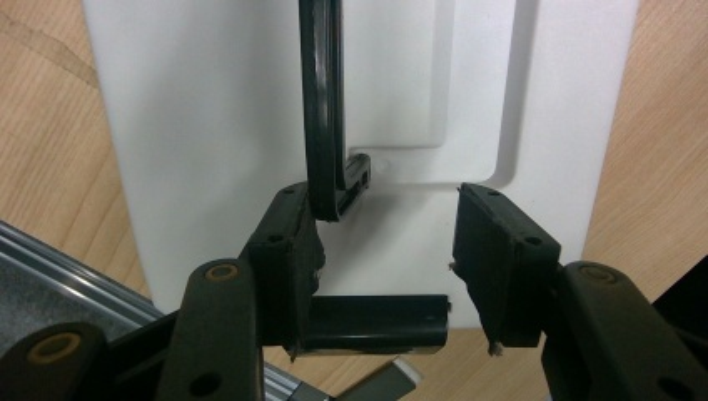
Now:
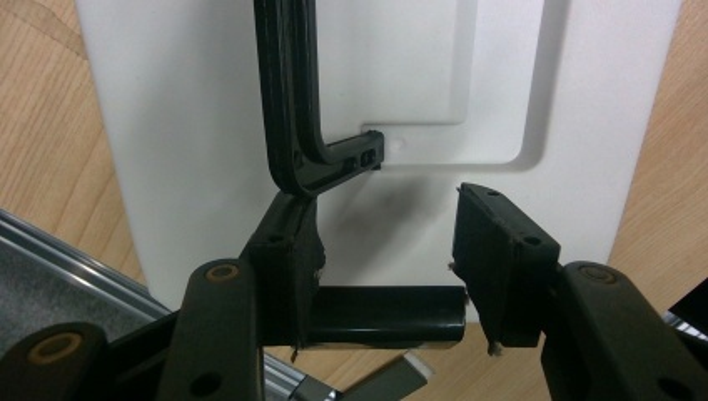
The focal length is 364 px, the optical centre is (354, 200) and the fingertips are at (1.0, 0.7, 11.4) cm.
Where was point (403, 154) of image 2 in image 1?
[388, 174]
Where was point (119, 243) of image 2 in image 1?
[124, 255]
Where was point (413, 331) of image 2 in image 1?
[403, 337]
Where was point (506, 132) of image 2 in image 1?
[482, 153]
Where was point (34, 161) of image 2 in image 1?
[43, 180]
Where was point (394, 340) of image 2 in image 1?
[386, 345]
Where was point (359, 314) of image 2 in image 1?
[353, 322]
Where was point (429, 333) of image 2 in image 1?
[418, 339]
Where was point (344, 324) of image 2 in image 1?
[339, 331]
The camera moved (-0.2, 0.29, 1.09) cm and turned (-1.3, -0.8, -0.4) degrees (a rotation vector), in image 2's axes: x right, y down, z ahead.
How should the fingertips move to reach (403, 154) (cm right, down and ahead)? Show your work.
Match in image 1: (388, 174)
Lens distortion: small
Corrected for the turn = (388, 174) rotated by (1.3, 0.8, 0.4) degrees = (393, 166)
Shift in y = 166 - 154 = 12 px
Pixels from centre = 166 - 200 = -34 px
Depth = (focal length * move down - pixels from centre * move ahead) / shift = (364 * 0.29 - (-34) * 1.09) / 12 = (105.56 - (-37.06)) / 12 = 142.62 / 12 = 11.9 cm
Right of the camera = (x - centre x) * depth / focal length = (403 - 354) * 11.9 / 364 = 1.6 cm
Down from the camera = (y - centre y) * depth / focal length = (154 - 200) * 11.9 / 364 = -1.5 cm
Offset = (right, down, depth) - fingertips = (1.6, -1.5, 11.9) - (1.0, 0.7, 11.4) = (0.6, -2.2, 0.5) cm
Between the fingers? no
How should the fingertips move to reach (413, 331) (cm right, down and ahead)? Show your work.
Match in image 1: (403, 337)
Lens distortion: small
Corrected for the turn = (403, 337) rotated by (1.3, 0.8, 0.4) degrees = (407, 328)
Shift in x = 407 - 413 = -6 px, too small to triangulate
Depth ≈ 13.0 cm
Right of the camera = (x - centre x) * depth / focal length = (413 - 354) * 13.0 / 364 = 2.1 cm
Down from the camera = (y - centre y) * depth / focal length = (331 - 200) * 13.0 / 364 = 4.7 cm
Offset = (right, down, depth) - fingertips = (2.1, 4.7, 13.0) - (1.0, 0.7, 11.4) = (1.1, 4.0, 1.6) cm
Between the fingers? no
